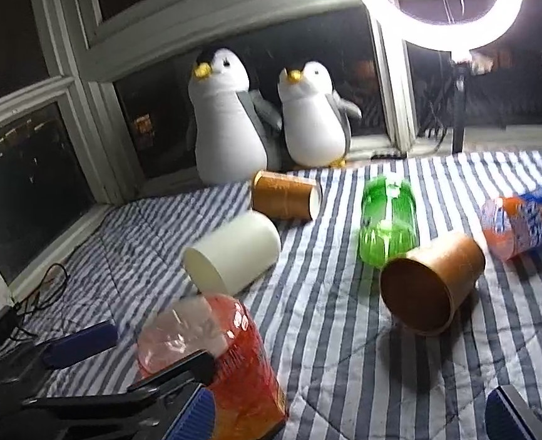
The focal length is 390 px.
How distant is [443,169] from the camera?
57.7 cm

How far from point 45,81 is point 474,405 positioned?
1013 mm

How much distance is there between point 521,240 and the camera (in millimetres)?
321

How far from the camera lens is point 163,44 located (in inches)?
30.26

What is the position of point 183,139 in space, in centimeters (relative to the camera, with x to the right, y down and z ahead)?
(-22.4, -20.4, 94.3)

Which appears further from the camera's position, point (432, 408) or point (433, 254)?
point (433, 254)

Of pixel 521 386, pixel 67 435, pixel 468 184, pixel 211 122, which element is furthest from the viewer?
pixel 211 122

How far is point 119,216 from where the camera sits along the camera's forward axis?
825mm

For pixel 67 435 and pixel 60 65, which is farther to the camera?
pixel 60 65

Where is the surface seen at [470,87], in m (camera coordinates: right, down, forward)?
(0.381, -0.284, 0.671)

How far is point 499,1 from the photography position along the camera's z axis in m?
0.439

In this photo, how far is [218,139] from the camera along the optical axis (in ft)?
2.428

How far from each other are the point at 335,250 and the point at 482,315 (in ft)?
0.656

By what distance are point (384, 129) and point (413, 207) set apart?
416 mm

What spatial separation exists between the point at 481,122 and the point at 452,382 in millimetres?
640

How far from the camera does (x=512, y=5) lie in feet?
1.385

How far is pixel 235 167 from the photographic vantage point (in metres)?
0.754

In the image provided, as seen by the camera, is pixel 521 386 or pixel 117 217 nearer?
pixel 521 386

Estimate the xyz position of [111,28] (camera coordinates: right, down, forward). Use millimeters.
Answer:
(-395, -461, 784)

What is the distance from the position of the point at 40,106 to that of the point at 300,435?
0.922 metres

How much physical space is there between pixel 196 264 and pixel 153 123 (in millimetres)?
645

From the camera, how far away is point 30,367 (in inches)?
6.94

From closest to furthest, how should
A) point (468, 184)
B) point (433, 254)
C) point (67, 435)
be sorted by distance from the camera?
point (67, 435) → point (433, 254) → point (468, 184)
